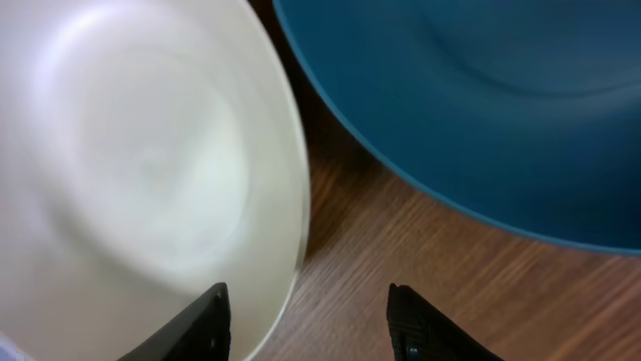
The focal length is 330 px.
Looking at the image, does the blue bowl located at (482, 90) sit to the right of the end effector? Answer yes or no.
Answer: Yes.
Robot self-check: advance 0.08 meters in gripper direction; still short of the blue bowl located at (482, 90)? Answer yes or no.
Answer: No.
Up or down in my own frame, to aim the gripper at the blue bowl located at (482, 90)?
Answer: Up.
